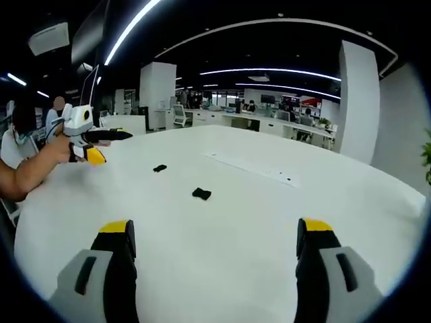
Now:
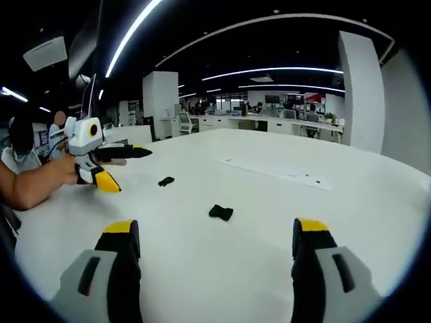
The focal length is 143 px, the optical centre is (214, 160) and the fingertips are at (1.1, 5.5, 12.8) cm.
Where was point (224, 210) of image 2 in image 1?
[204, 192]
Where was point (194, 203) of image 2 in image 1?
[182, 190]
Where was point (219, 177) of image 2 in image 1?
[205, 169]
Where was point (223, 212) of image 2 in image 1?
[203, 194]
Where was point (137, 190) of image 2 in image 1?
[131, 173]
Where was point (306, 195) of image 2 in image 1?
[278, 191]
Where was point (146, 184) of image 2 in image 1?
[140, 170]
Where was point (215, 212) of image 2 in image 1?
[197, 193]
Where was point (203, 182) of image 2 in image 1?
[190, 171]
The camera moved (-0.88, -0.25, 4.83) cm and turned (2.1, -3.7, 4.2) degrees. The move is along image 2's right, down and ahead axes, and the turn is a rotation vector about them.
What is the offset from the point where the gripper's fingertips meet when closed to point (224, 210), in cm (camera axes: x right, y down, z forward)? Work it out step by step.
In image 1: (204, 192)
Lens distortion: too large to triangulate
Depth by eye ≈ 18.2 cm
Right of the camera ≈ 1.3 cm
Down from the camera ≈ 6.6 cm
From the fingertips = (right, down, depth) - fingertips = (1.3, 6.6, 18.2) - (1.1, 5.5, 12.8) = (0.2, 1.1, 5.4) cm
Is that point where the fingertips would close? no
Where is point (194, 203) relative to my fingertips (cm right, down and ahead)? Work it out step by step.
In image 1: (182, 190)
Lens distortion: small
With the camera's turn undone = (182, 190) rotated by (-2.1, 3.7, -4.2) degrees = (194, 197)
Parallax in y = 197 - 203 = -6 px, too small to triangulate
Depth by eye ≈ 20.6 cm
Right of the camera ≈ -3.1 cm
Down from the camera ≈ 6.4 cm
From the fingertips = (right, down, depth) - fingertips = (-3.1, 6.4, 20.6) - (1.1, 5.5, 12.8) = (-4.2, 0.9, 7.8) cm
Is that point where the fingertips would close? no
